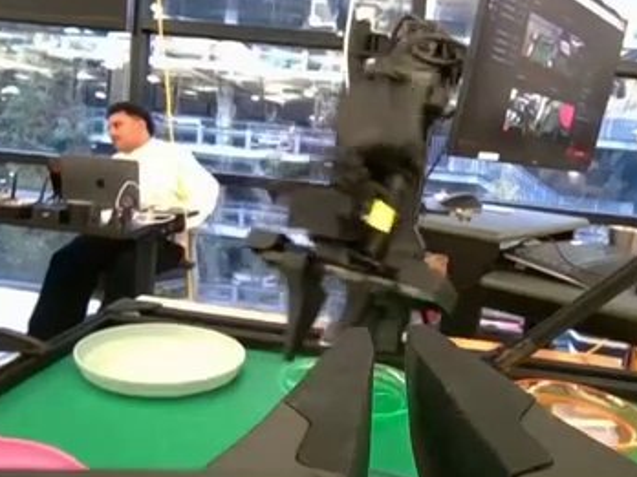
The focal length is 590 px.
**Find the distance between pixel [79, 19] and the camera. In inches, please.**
Roughly 120.5 inches from the viewpoint.

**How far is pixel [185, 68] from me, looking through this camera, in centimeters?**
Roughly 320.1 centimeters from the viewpoint.

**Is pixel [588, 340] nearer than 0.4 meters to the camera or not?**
no

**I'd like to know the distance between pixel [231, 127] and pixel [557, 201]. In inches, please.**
Close to 72.6 inches.

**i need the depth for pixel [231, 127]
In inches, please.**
Roughly 127.5 inches.

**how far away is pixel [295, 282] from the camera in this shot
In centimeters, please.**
47.4 centimeters from the camera.

